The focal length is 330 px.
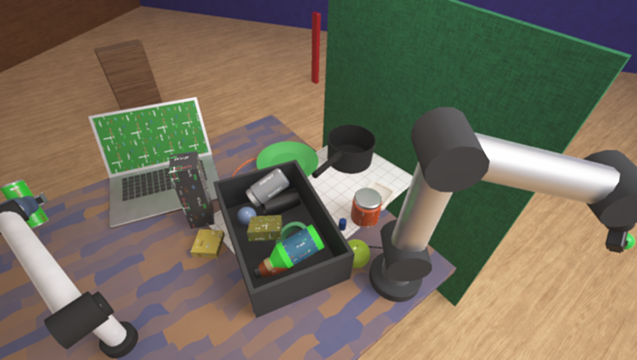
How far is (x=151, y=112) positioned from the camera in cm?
114.4

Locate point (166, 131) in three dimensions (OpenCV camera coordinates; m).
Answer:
(-0.532, -0.169, 1.168)

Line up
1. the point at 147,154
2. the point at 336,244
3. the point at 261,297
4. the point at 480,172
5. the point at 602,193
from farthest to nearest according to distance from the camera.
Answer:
the point at 147,154, the point at 336,244, the point at 261,297, the point at 602,193, the point at 480,172

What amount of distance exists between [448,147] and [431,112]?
0.100 m

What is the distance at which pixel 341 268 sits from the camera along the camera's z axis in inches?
32.77

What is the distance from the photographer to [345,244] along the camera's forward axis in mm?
828

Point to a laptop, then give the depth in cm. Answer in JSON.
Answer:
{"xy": [146, 157], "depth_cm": 115.8}

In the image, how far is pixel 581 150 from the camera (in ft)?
7.644

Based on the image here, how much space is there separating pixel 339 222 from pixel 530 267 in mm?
1224

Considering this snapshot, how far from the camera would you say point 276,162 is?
1.215m

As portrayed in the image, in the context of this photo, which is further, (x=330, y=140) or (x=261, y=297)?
(x=330, y=140)

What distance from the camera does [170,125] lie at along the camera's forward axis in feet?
3.838

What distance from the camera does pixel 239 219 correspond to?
3.202 ft

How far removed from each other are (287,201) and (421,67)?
0.622m

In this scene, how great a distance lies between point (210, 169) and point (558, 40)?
105.3 cm

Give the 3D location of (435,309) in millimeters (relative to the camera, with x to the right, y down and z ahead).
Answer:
(518, 575, 1483)

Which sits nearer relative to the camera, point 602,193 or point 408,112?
point 602,193

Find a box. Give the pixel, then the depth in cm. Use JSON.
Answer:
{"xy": [265, 228], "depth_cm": 86.4}

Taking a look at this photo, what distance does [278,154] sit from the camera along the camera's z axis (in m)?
1.245

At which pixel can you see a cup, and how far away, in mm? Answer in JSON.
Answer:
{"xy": [281, 202], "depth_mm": 998}
